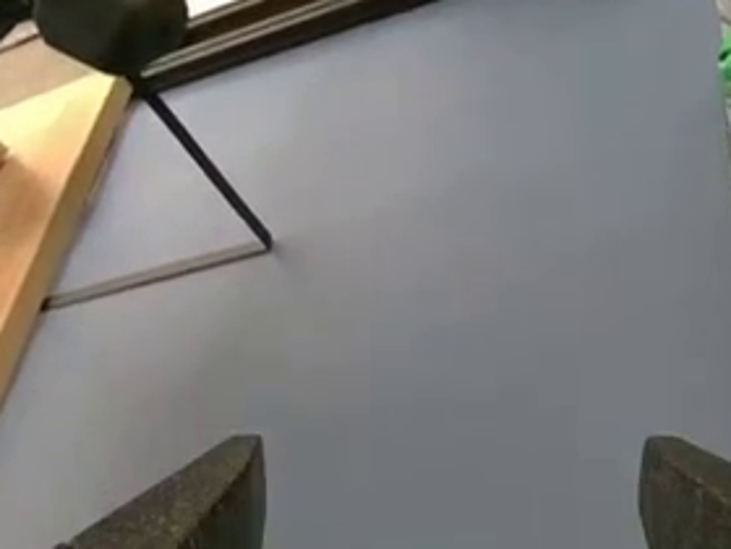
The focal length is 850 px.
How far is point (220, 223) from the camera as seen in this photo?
0.568 m

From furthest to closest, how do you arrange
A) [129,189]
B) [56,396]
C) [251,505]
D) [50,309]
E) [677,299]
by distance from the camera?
[129,189] → [50,309] → [56,396] → [677,299] → [251,505]

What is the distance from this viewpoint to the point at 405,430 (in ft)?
1.289

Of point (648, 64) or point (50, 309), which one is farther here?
point (50, 309)

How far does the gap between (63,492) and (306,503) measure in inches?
6.56

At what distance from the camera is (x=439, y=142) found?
51.6 cm

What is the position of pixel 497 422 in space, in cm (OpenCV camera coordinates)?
(5.9, 6.6, 37.2)

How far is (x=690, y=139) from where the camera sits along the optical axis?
1.400 ft

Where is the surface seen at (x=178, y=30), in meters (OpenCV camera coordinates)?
(-0.074, -0.097, 0.344)

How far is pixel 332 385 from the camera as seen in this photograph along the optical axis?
43.1cm

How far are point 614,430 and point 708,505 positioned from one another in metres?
0.271

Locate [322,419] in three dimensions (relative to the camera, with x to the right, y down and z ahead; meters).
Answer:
(-0.021, 0.073, 0.420)

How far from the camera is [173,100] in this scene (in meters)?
0.710

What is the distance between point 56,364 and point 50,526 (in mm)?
126

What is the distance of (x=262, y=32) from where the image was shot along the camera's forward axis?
68.0 centimetres

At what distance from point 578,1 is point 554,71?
6.5 centimetres

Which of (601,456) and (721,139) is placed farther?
(721,139)

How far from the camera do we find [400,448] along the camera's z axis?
1.272 ft

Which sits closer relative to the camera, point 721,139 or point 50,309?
point 721,139

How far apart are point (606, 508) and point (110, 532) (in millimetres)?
284

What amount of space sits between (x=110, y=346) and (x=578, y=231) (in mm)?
300

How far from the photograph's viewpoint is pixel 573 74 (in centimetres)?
50.1

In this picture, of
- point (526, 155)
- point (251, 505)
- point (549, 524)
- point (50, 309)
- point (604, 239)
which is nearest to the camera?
point (251, 505)
